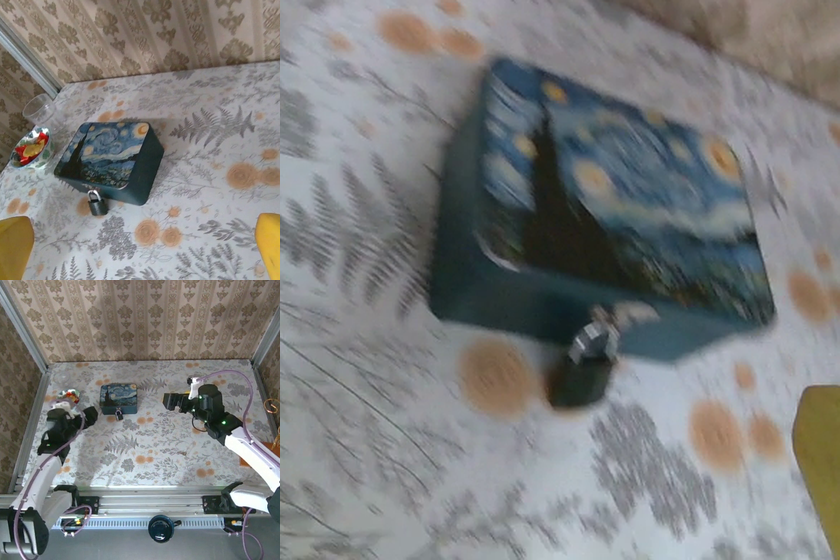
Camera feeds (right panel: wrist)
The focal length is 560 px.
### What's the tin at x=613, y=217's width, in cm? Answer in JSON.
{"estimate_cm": 18.5}

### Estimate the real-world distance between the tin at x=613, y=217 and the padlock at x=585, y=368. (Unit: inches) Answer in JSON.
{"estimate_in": 3.0}

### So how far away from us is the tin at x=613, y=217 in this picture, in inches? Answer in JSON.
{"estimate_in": 10.8}

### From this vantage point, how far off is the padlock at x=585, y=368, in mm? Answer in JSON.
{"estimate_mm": 279}

